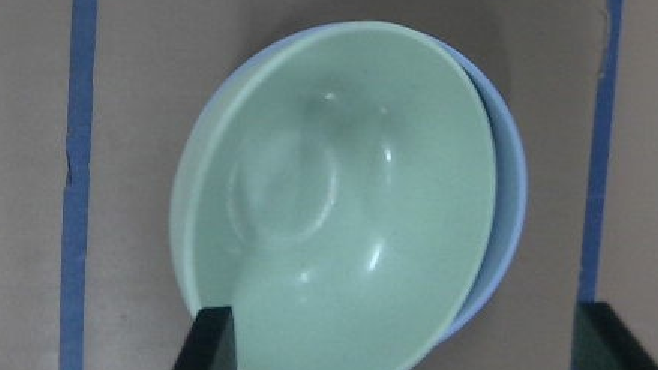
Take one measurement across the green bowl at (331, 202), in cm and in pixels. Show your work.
True size ~ 13.2 cm
Edge pixels: (193, 312), (481, 107)
Size in the image = sqrt((481 - 193)**2 + (312 - 107)**2) = 354 px
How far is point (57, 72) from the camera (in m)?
0.297
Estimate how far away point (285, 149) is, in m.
0.303
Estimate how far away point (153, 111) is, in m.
0.304
